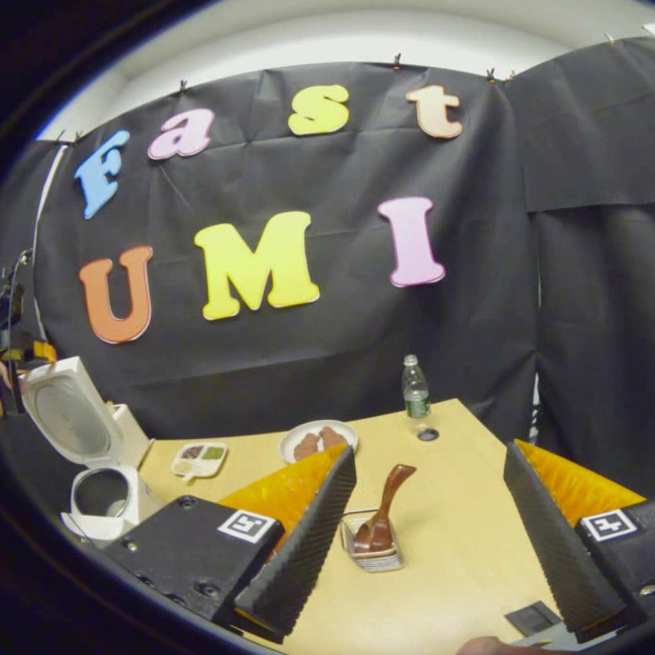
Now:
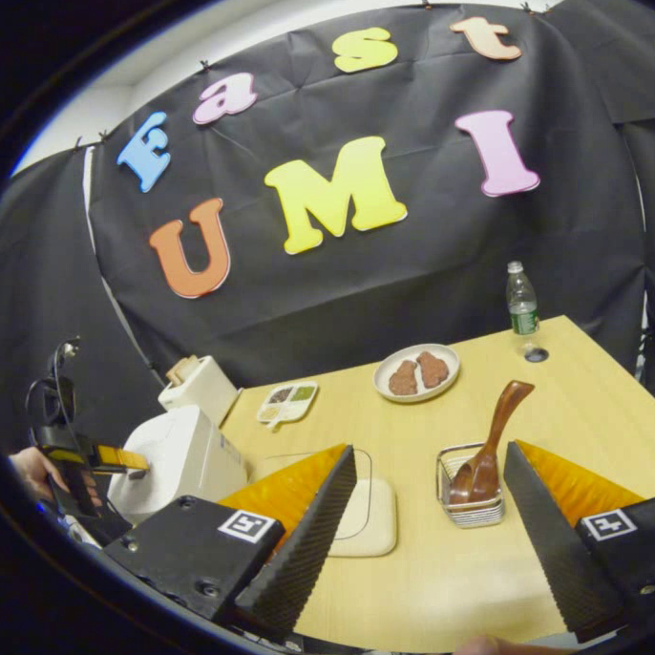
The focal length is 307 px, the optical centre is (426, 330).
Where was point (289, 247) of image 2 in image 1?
[207, 312]
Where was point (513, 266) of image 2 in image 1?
[408, 360]
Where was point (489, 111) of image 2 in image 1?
[412, 197]
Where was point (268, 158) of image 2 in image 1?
[202, 214]
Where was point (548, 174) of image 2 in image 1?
[455, 265]
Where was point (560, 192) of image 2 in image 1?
[465, 282]
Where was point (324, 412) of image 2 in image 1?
[234, 472]
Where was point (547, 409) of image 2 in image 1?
[436, 480]
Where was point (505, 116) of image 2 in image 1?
[426, 203]
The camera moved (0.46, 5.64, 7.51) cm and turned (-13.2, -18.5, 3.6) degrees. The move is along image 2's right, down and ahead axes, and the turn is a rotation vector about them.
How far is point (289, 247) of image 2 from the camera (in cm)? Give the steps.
Same point in image 1: (207, 312)
Lens distortion: too large to triangulate
Depth ~ 77.9 cm
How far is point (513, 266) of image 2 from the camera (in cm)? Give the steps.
Same point in image 1: (408, 360)
Lens distortion: too large to triangulate
Depth ~ 60.3 cm
